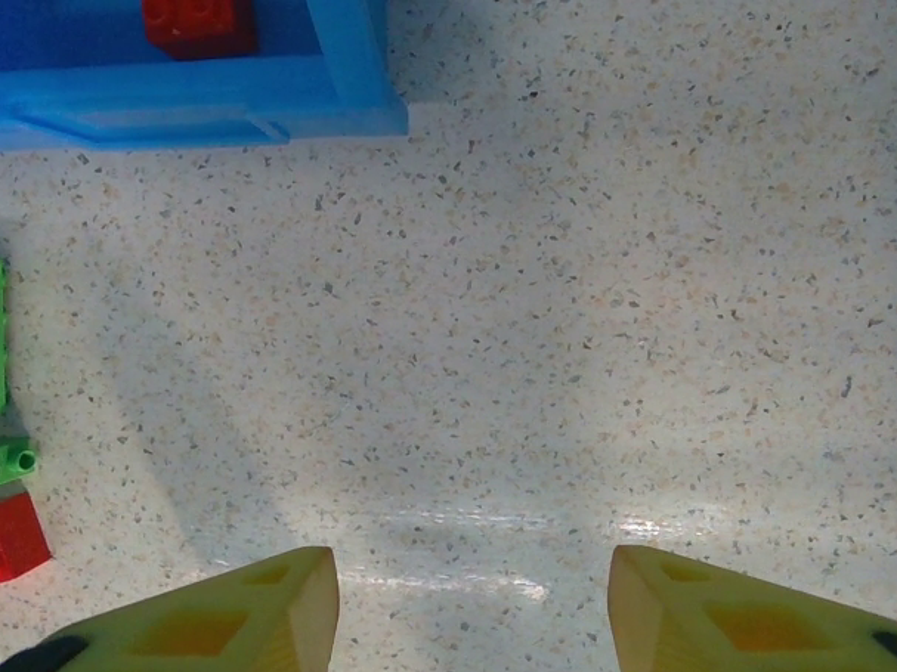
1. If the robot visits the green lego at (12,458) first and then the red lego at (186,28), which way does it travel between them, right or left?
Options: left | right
right
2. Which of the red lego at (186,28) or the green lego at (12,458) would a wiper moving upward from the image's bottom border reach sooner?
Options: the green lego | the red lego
the green lego
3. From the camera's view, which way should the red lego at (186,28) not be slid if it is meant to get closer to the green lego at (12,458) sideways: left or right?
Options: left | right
right
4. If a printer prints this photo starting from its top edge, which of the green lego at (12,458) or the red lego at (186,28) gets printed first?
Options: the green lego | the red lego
the red lego
